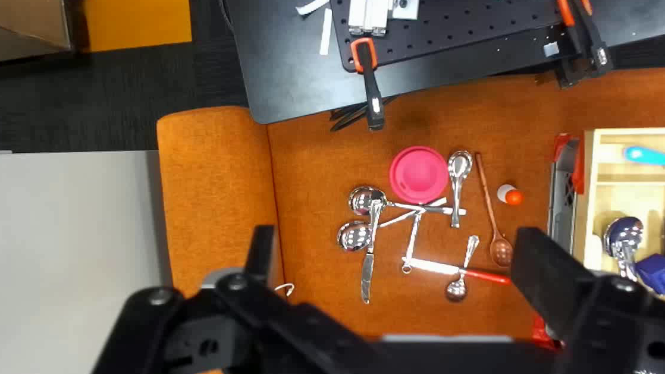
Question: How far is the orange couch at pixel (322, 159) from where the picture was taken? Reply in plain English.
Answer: Maybe 0.918 metres.

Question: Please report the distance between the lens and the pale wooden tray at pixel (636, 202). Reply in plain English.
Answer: Looks like 0.740 metres.

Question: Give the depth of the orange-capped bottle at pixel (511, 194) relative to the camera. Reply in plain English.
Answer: Around 0.822 metres.

